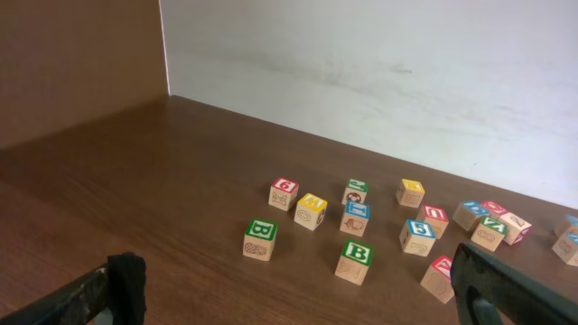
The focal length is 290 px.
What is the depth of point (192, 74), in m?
0.702
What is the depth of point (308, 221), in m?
0.372
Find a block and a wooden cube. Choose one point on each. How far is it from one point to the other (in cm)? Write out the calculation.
Block: at (354, 263), depth ≈ 29.9 cm
Wooden cube: at (259, 234), depth ≈ 31.0 cm
Offset across the image ≈ 10.2 cm
Depth offset = 31.0 − 29.9 = 1.1 cm
Straight-line distance = √(offset across the image² + depth offset²) = √(10.2² + 1.1²) = 10.3 cm
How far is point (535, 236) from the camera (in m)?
0.434
